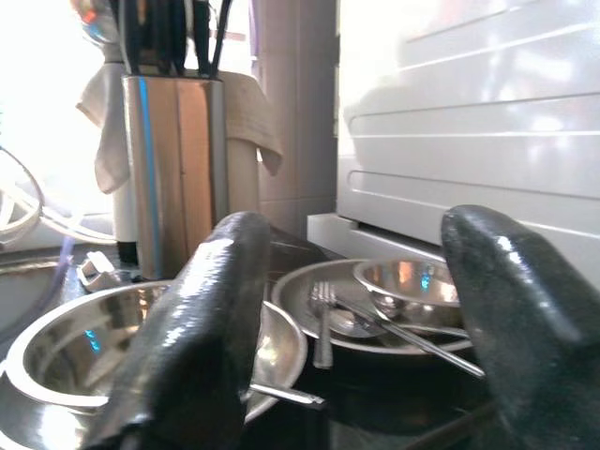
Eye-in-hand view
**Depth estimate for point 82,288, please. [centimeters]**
Estimated at 41.7 cm.

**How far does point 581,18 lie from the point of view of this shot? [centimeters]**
Somewhere near 31.3 cm.

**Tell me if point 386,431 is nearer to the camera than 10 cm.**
No.

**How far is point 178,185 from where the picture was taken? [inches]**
The camera is 16.2 in from point 178,185.

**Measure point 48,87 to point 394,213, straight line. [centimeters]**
53.3 cm or so.

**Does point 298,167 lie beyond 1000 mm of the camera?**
No.

